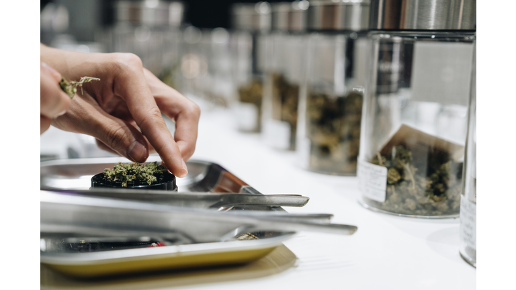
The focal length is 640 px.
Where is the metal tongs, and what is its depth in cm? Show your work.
Pixel: (166, 220)
Endpoints: (40, 212), (355, 228)
Apparent size = √((355 - 40)² + (228 - 212)²) = 315 px
Real size ≈ 17.5 cm
Distance = focal length × real size / apparent size = 640 × 17.5 / 315 = 35.6 cm
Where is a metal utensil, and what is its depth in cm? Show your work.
Pixel: (191, 198)
Endpoints: (52, 190), (306, 202)
Apparent size = √((306 - 52)² + (202 - 190)²) = 254 px
Real size ≈ 16.0 cm
Distance = focal length × real size / apparent size = 640 × 16.0 / 254 = 40.3 cm
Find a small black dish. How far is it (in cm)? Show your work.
Pixel: (136, 184)
Endpoints: (91, 182), (175, 182)
Apparent size = 175 - 91 = 84 px
Real size ≈ 5.6 cm
Distance = focal length × real size / apparent size = 640 × 5.6 / 84 = 42.7 cm
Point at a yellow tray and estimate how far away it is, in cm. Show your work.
Pixel: (159, 258)
Endpoints: (40, 262), (292, 233)
Apparent size = √((292 - 40)² + (262 - 233)²) = 254 px
Real size ≈ 14.1 cm
Distance = focal length × real size / apparent size = 640 × 14.1 / 254 = 35.5 cm
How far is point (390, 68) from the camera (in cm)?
54.8
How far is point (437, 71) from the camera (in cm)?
52.3
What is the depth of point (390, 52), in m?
0.537
